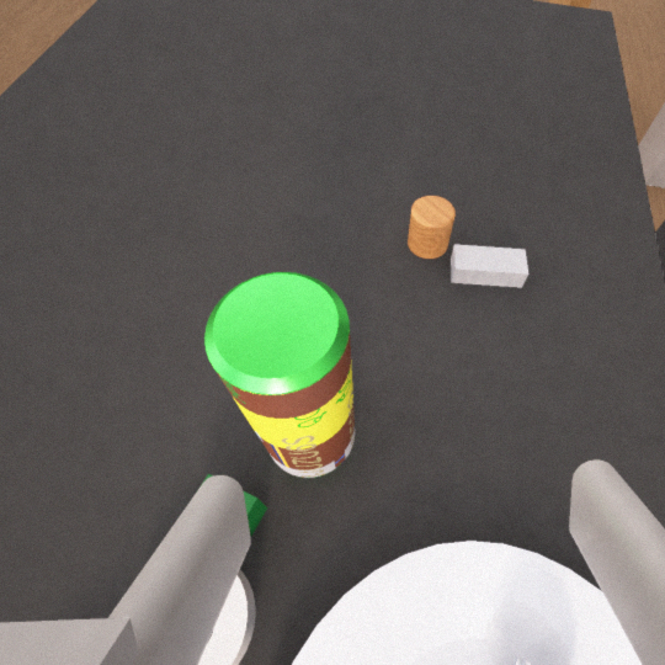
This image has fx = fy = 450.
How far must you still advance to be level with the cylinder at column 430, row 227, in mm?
243 millimeters.
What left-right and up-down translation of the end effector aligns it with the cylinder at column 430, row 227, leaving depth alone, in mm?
22 millimeters to the right and 57 millimeters up.
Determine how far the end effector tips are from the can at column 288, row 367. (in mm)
70 millimeters.
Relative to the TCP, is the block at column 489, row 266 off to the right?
Yes.
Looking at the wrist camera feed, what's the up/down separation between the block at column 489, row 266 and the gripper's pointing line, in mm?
28 millimeters up.
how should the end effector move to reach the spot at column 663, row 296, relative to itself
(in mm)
207 millimeters to the right, 3 millimeters up and 256 millimeters forward.
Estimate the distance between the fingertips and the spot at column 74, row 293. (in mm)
324 millimeters.
